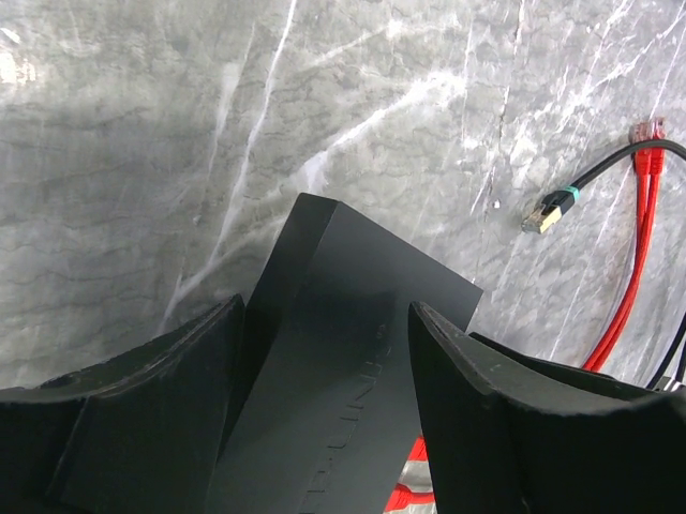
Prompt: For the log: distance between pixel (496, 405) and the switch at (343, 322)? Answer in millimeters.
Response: around 85 mm

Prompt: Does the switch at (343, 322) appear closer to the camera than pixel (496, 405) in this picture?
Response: no

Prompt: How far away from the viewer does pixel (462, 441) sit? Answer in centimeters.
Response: around 8.4 cm

